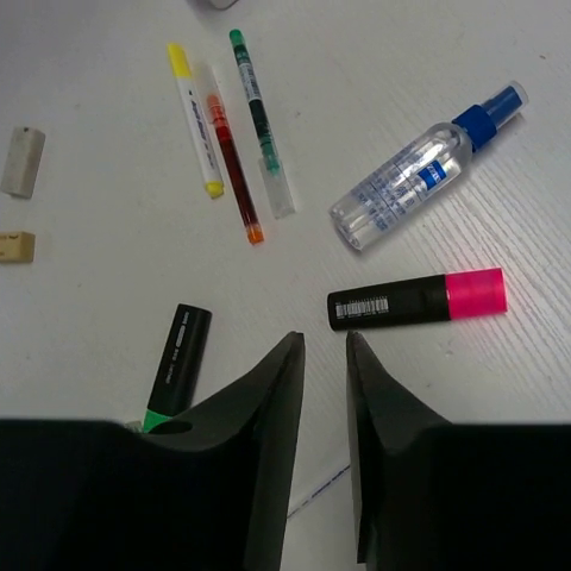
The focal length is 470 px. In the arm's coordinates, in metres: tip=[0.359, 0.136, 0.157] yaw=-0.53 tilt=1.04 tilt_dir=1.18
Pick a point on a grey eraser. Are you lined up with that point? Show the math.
Grey eraser: pixel (27, 142)
Spot straight below the gripper: (387, 351)
Offset right in the picture ≈ -0.281 m
Offset up in the picture ≈ 0.162 m
Picture right, in the arm's axes = (cos(yaw), sin(yaw)) = (cos(-0.53), sin(-0.53)) = (0.863, -0.506)
Picture up, in the arm's axes = (-sin(yaw), cos(yaw)) = (0.506, 0.863)
Move = offset right × picture right + offset up × picture up = -0.281 × (0.863, -0.506) + 0.162 × (0.506, 0.863) = (-0.161, 0.282) m
Target = tip + move = (0.359, 0.136) + (-0.161, 0.282) = (0.198, 0.418) m
Distance to move = √((-0.161)² + 0.282²) = 0.325 m
Lined up (within 0.02 m)? 0.325 ≥ 0.02, so no
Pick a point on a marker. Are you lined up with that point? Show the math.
Marker: pixel (194, 113)
Spot straight below the gripper: (387, 351)
Offset right in the picture ≈ -0.135 m
Offset up in the picture ≈ 0.167 m
Picture right, in the arm's axes = (cos(yaw), sin(yaw)) = (cos(-0.53), sin(-0.53)) = (0.863, -0.506)
Picture up, in the arm's axes = (-sin(yaw), cos(yaw)) = (0.506, 0.863)
Move = offset right × picture right + offset up × picture up = -0.135 × (0.863, -0.506) + 0.167 × (0.506, 0.863) = (-0.032, 0.212) m
Target = tip + move = (0.359, 0.136) + (-0.032, 0.212) = (0.327, 0.348) m
Distance to move = √((-0.032)² + 0.212²) = 0.214 m
Lined up (within 0.02 m)? 0.214 ≥ 0.02, so no
